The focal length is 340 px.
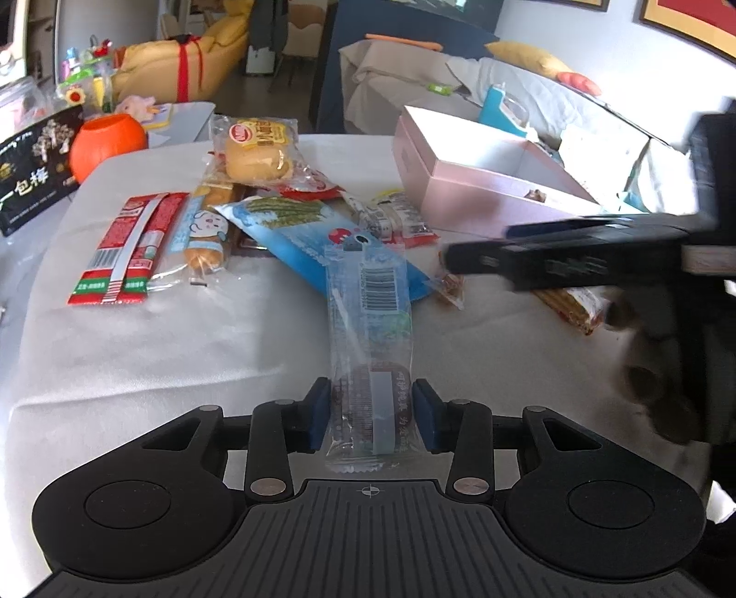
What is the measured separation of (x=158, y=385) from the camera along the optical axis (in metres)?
0.15

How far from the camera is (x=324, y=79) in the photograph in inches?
63.36

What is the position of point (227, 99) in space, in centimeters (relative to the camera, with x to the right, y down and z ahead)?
(-114.2, -164.8, 226.0)

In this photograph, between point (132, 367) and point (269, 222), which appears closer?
point (132, 367)

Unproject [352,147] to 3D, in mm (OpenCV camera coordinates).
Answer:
(-21, -201, 413)

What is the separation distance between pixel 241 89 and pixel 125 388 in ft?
10.79

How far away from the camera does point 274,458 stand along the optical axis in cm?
7.0

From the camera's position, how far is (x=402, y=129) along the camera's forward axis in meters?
0.38

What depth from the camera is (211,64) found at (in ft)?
4.15

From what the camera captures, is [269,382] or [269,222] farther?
[269,222]

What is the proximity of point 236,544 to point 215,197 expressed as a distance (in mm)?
239

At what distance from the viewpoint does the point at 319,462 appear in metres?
0.14

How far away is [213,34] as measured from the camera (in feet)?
4.19

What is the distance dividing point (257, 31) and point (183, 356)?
184.3cm

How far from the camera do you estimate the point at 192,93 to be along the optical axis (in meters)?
1.32

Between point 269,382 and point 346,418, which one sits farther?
point 269,382

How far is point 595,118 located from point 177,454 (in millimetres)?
1416

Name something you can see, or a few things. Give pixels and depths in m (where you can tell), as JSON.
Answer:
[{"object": "cartoon-printed sausage-bread pack", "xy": [207, 235], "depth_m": 0.195}, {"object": "blue seaweed-stick bag", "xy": [298, 230], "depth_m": 0.214}, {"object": "striped stick packet", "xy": [570, 306], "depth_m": 0.246}, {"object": "white tablecloth", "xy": [137, 349], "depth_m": 0.159}, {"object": "long clear snack packet", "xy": [368, 331]}]
